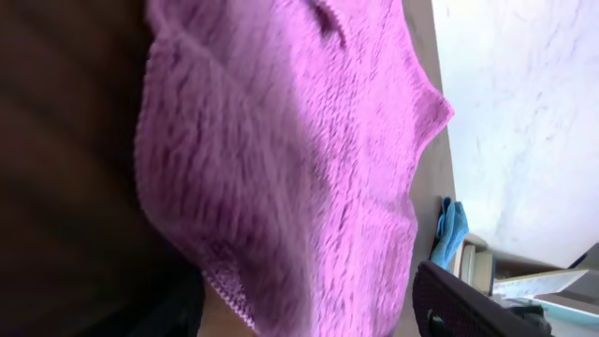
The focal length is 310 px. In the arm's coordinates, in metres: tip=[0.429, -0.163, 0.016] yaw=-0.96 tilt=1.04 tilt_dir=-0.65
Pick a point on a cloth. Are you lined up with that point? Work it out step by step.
Cloth: pixel (296, 111)
Where the gripper would land, going straight down: (299, 276)
Error right in the picture ~ 0.031 m
Error up in the picture ~ 0.050 m
Picture right, in the arm's axes = (cos(yaw), sin(yaw)) = (cos(-0.96), sin(-0.96)) = (0.574, -0.819)
Picture up, in the arm's axes = (-sin(yaw), cos(yaw)) = (0.819, 0.574)
Move = error right * picture right + error up * picture up = 0.031 * (0.574, -0.819) + 0.050 * (0.819, 0.574) = (0.059, 0.003) m
New position = tip + move = (0.429, -0.163) + (0.059, 0.003) = (0.488, -0.160) m
Distance to move = sqrt(0.059**2 + 0.003**2) = 0.059 m
Lined up (within 0.02 m)? 0.059 >= 0.02, so no
